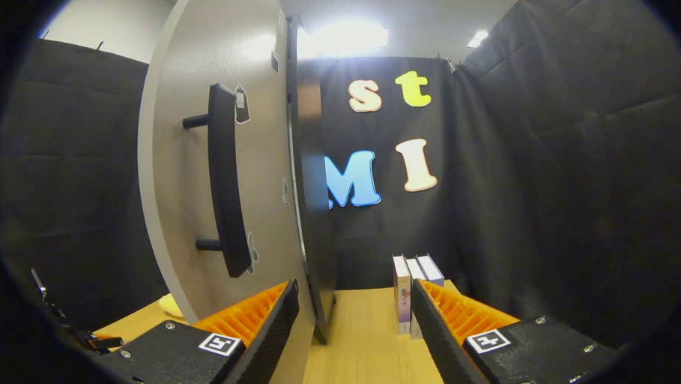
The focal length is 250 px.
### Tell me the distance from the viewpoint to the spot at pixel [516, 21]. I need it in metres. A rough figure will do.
Roughly 0.19 m from the viewpoint.

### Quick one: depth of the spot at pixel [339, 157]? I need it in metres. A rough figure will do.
Somewhere near 0.42 m.

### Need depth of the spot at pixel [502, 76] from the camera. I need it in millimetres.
Approximately 269 mm.

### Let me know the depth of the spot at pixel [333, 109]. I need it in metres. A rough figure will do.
0.43 m.

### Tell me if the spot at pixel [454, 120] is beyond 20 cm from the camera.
yep

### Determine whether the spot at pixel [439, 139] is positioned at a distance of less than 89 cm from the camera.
yep

